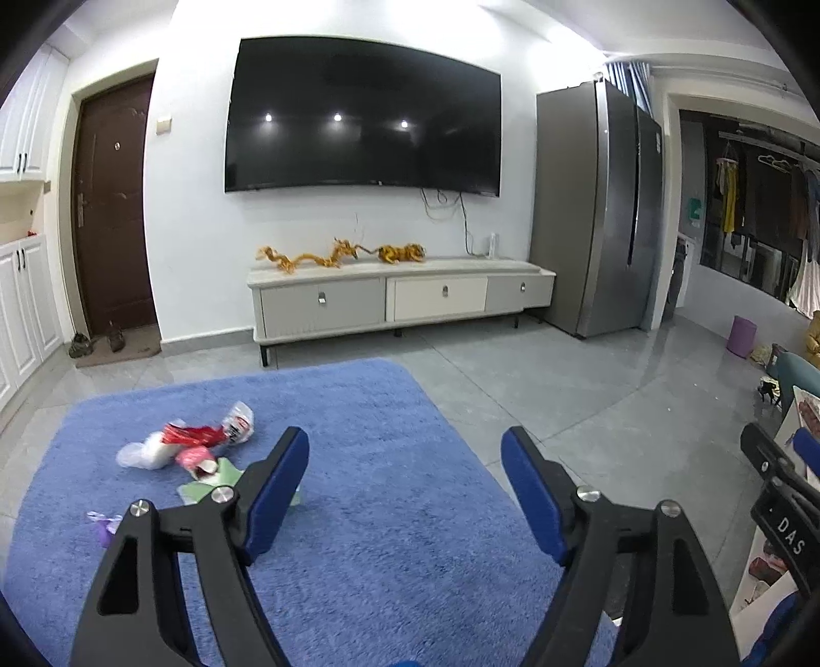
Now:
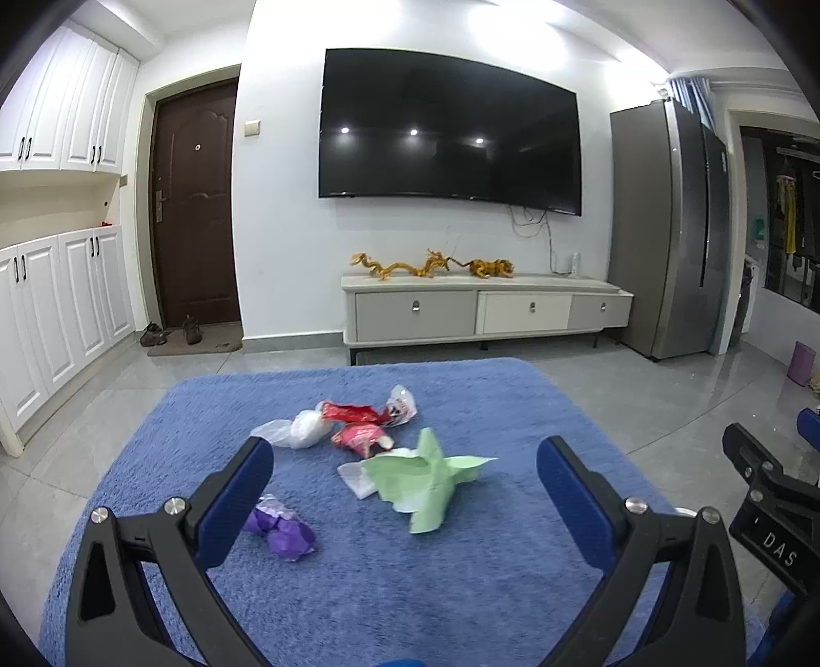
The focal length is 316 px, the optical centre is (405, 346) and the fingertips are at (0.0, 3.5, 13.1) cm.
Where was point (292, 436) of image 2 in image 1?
[144, 459]
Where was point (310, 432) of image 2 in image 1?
[157, 454]
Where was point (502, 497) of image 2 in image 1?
[323, 525]
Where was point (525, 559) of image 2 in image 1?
[335, 595]
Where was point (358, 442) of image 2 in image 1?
[188, 466]
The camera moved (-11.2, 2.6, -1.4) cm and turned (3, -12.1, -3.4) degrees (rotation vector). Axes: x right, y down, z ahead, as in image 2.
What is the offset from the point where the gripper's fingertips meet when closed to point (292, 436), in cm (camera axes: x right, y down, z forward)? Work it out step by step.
Match in image 1: (144, 459)
Lens distortion: too large to triangulate
Estimated depth ~ 28.3 cm
Right of the camera ~ -11.0 cm
Down from the camera ~ 8.7 cm
From the fingertips = (right, down, depth) - fingertips = (-11.0, 8.7, 28.3) - (0.0, 3.5, 13.1) = (-11.0, 5.2, 15.2) cm
Would closing now pinch that exact spot? no
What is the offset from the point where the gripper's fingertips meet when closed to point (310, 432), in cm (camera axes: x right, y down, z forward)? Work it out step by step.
Match in image 1: (157, 454)
Lens distortion: too large to triangulate
Estimated depth ~ 28.6 cm
Right of the camera ~ -9.1 cm
Down from the camera ~ 8.3 cm
From the fingertips = (right, down, depth) - fingertips = (-9.1, 8.3, 28.6) - (0.0, 3.5, 13.1) = (-9.1, 4.8, 15.5) cm
Would closing now pinch that exact spot? no
